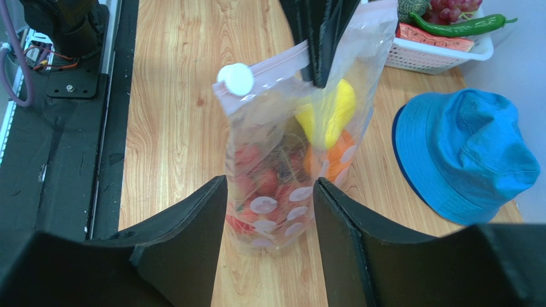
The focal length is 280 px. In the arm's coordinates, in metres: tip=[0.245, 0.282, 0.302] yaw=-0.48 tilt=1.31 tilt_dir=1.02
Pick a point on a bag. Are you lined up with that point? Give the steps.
Bag: pixel (282, 160)
Where the gripper would land if lowered vertically: (225, 241)
Error right in the image ≈ 0.019 m
Error up in the image ≈ 0.029 m
Image right, in the arm's axes = (cos(yaw), sin(yaw)) = (cos(-0.48), sin(-0.48)) = (0.887, -0.462)
Image up, in the arm's axes = (-sin(yaw), cos(yaw)) = (0.462, 0.887)
Move = error right · image right + error up · image up = 0.019 · (0.887, -0.462) + 0.029 · (0.462, 0.887) = (0.030, 0.017) m
Goal = tip + move = (0.245, 0.282) + (0.030, 0.017) = (0.275, 0.299) m
Distance to move = √(0.030² + 0.017²) = 0.034 m
Lined up (within 0.02 m)? 0.034 ≥ 0.02, so no
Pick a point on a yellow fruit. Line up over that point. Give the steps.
Yellow fruit: pixel (328, 113)
Where the gripper would land if lowered vertically: (225, 241)
Error right in the image ≈ 0.048 m
Error up in the image ≈ 0.060 m
Image right, in the arm's axes = (cos(yaw), sin(yaw)) = (cos(-0.48), sin(-0.48)) = (0.887, -0.462)
Image up, in the arm's axes = (-sin(yaw), cos(yaw)) = (0.462, 0.887)
Move = error right · image right + error up · image up = 0.048 · (0.887, -0.462) + 0.060 · (0.462, 0.887) = (0.070, 0.031) m
Goal = tip + move = (0.245, 0.282) + (0.070, 0.031) = (0.315, 0.313) m
Distance to move = √(0.070² + 0.031²) = 0.077 m
Already lined up (within 0.02 m)? 0.077 ≥ 0.02, so no
